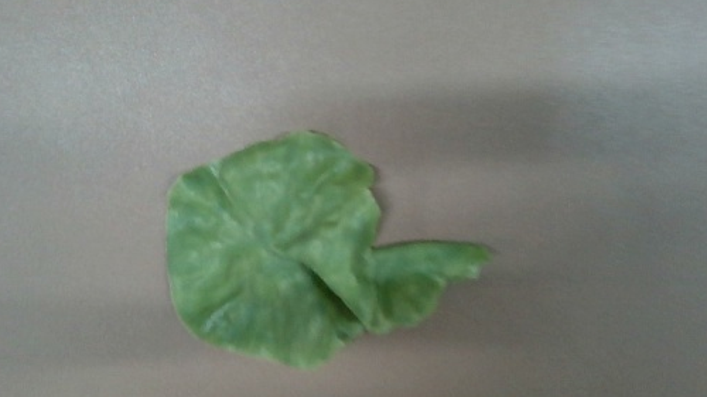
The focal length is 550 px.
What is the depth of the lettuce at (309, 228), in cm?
26.0
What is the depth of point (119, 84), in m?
0.244
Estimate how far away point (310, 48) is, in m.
0.239
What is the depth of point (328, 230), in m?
0.245
